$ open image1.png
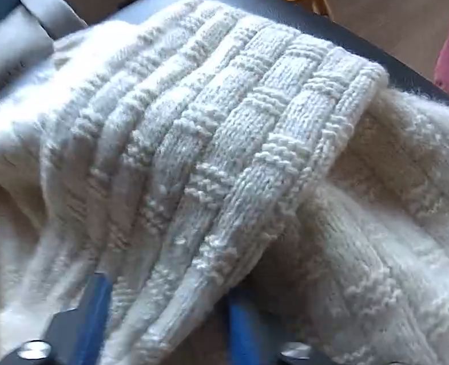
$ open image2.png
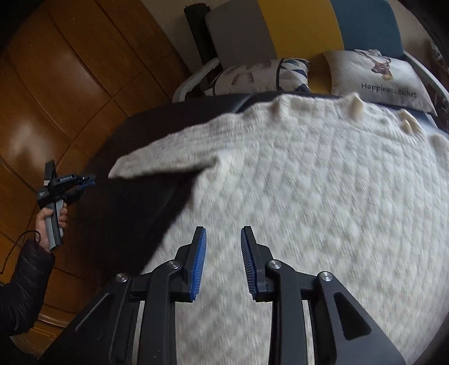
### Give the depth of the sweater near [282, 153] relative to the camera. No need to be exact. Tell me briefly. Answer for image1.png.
Maybe 11 cm.

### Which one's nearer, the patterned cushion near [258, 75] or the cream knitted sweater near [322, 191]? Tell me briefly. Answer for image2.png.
the cream knitted sweater

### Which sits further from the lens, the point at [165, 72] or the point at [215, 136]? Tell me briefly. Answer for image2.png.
The farther one is the point at [165, 72].

